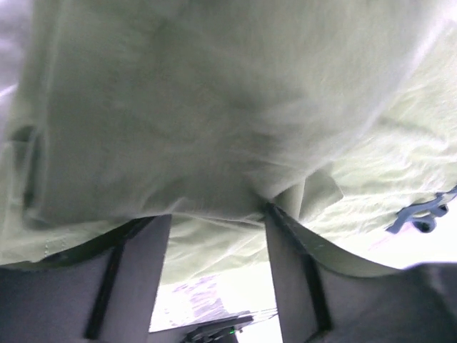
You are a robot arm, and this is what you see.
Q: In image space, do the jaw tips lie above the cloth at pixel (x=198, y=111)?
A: no
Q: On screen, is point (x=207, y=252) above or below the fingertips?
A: below
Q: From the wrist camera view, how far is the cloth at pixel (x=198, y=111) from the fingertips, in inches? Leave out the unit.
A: 2.5
